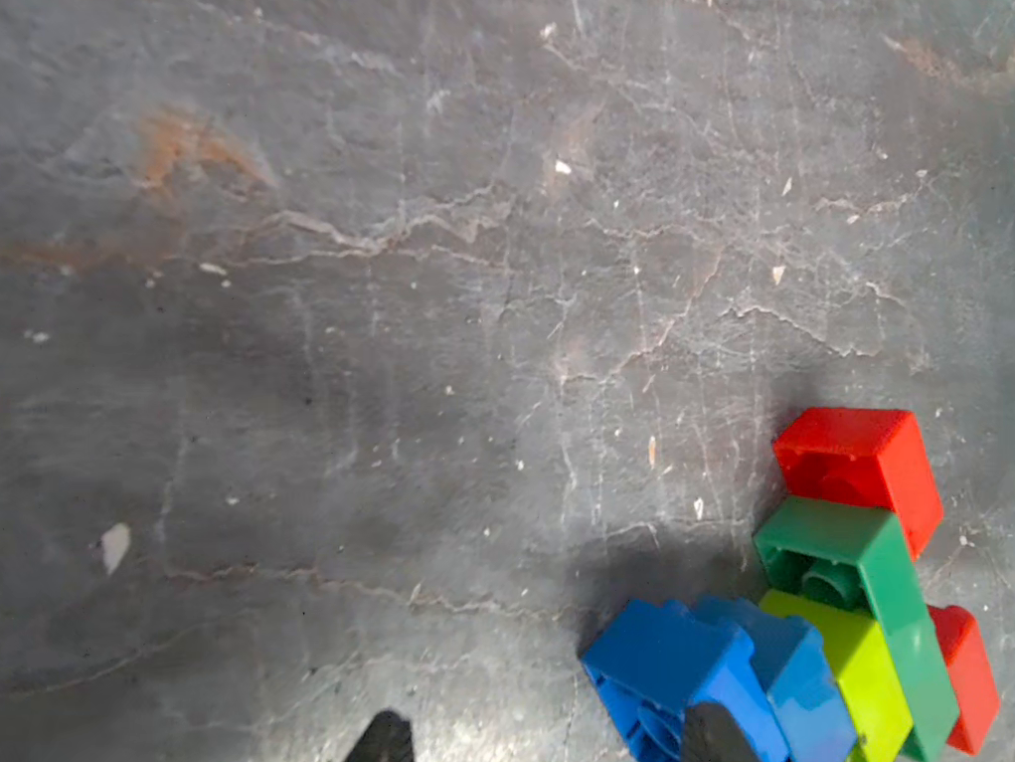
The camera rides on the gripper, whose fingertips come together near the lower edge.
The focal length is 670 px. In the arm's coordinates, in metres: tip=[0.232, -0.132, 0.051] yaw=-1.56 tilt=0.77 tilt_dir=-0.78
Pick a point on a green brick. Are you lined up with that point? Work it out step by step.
Green brick: at (830, 548)
Spot straight below the gripper: (419, 663)
Offset right in the image ≈ 0.099 m
Offset up in the image ≈ 0.013 m
Image right, in the arm's axes = (cos(yaw), sin(yaw)) = (cos(-1.56), sin(-1.56)) = (0.011, -1.000)
Image up, in the arm's axes = (-sin(yaw), cos(yaw)) = (1.000, 0.011)
Move = offset right × image right + offset up × image up = 0.099 × (0.011, -1.000) + 0.013 × (1.000, 0.011) = (0.014, -0.099) m
Goal = tip + move = (0.232, -0.132) + (0.014, -0.099) = (0.246, -0.231) m
Length of the move = √(0.014² + (-0.099)²) = 0.100 m
Lined up (within 0.02 m)? 0.100 ≥ 0.02, so no
